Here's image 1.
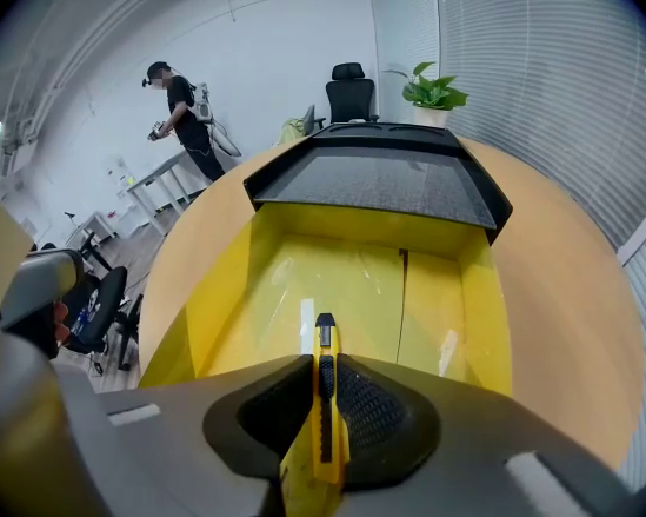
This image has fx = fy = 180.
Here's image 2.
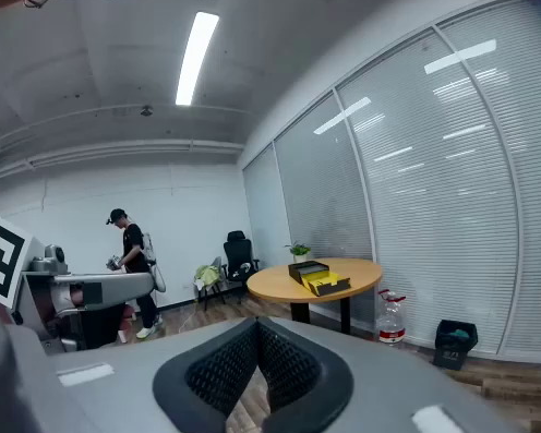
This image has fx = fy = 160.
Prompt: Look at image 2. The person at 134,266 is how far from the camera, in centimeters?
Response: approx. 153.5 centimetres

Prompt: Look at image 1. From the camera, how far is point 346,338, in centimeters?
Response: approx. 12.2 centimetres

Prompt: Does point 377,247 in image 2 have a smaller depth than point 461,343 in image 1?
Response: no

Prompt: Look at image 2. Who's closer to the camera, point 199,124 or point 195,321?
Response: point 195,321

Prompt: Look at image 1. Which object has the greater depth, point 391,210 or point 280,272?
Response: point 280,272

